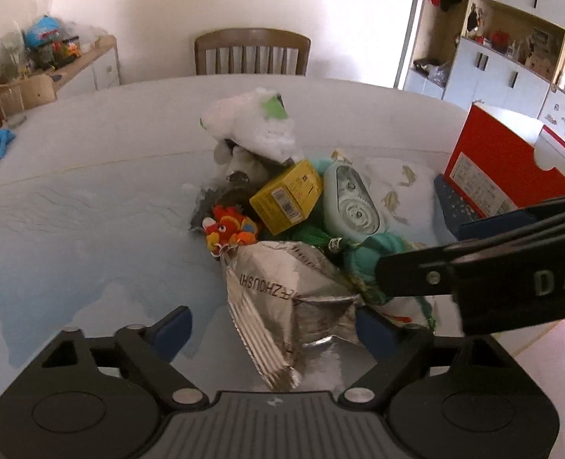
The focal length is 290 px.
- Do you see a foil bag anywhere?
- Yep
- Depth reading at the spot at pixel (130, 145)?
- The camera is 316 mm from the spot at pixel (130, 145).
